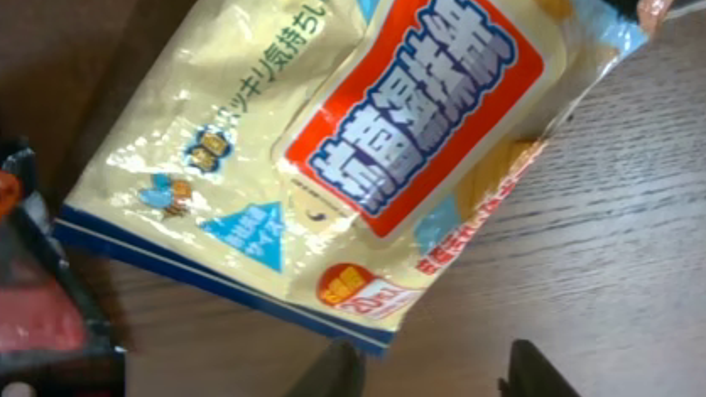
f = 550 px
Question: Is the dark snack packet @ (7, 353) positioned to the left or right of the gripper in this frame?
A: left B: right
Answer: A

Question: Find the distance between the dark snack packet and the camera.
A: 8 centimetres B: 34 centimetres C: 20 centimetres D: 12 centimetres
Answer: C

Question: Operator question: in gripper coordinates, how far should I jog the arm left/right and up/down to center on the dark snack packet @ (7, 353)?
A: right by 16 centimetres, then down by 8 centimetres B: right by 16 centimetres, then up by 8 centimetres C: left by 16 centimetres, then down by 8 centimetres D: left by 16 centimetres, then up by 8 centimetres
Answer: C

